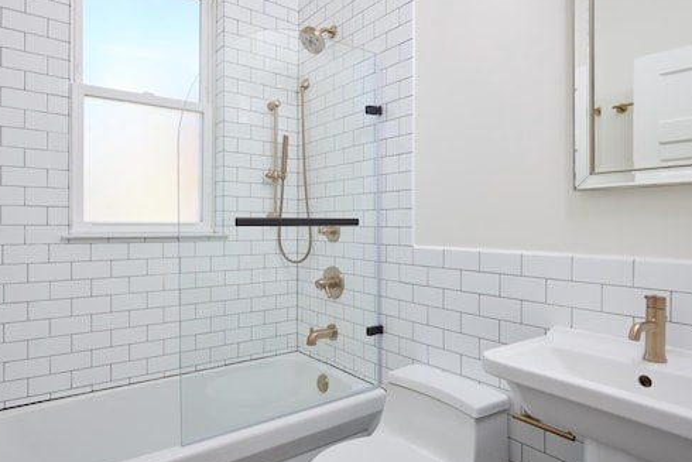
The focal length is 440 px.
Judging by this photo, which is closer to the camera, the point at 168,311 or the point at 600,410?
the point at 600,410

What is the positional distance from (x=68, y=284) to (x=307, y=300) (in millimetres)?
1146

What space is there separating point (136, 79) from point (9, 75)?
0.59 meters

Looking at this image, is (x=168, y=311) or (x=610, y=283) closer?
(x=610, y=283)

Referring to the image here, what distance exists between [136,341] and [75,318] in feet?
1.03

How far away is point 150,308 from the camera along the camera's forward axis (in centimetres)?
224

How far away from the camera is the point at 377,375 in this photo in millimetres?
2176

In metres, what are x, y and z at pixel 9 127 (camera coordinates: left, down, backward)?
(1.51, -0.46, -1.85)

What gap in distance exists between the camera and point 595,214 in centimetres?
144

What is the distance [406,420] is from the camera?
5.71ft

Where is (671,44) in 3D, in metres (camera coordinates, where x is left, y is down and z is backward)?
(-0.90, -0.52, -1.28)

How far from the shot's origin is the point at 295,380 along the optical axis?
2.06m

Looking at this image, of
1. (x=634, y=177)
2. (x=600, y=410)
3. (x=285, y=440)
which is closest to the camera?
(x=600, y=410)

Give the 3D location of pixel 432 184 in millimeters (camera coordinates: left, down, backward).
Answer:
(-373, -204, -1930)

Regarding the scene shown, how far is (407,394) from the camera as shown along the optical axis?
175cm

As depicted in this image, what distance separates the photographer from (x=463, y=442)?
5.09ft

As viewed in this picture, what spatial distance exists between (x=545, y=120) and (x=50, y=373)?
7.73ft

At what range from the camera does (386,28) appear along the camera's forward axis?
2.14 meters

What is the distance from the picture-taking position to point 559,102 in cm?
150

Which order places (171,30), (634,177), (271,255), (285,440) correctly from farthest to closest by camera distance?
(171,30) → (271,255) → (285,440) → (634,177)

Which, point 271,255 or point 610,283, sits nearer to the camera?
point 610,283

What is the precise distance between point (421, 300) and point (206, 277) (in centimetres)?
95

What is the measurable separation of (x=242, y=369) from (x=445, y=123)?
1.39 meters
